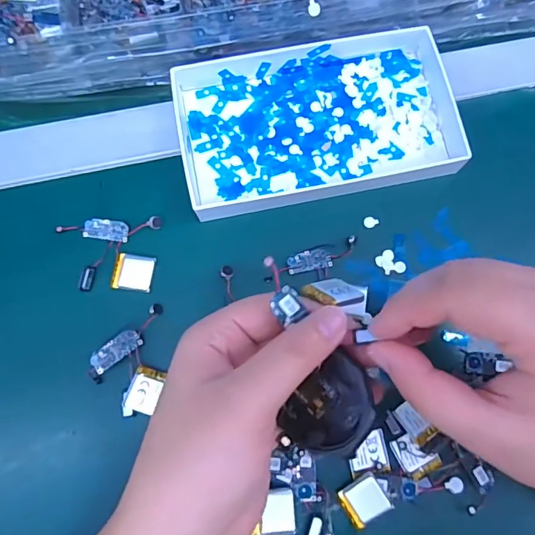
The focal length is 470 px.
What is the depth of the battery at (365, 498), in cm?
24.9
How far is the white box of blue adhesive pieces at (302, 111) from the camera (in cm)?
31.3
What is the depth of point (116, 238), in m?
0.287
